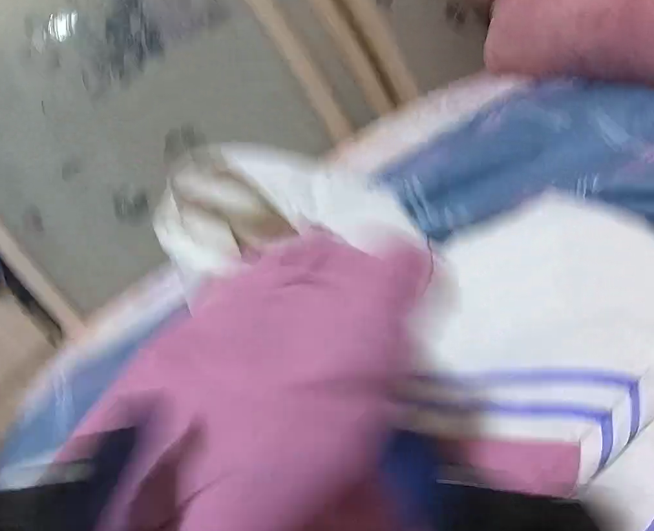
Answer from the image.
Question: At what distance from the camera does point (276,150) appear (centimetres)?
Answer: 85.4 cm

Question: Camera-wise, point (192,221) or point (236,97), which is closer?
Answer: point (192,221)

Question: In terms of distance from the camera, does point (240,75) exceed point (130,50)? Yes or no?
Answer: yes

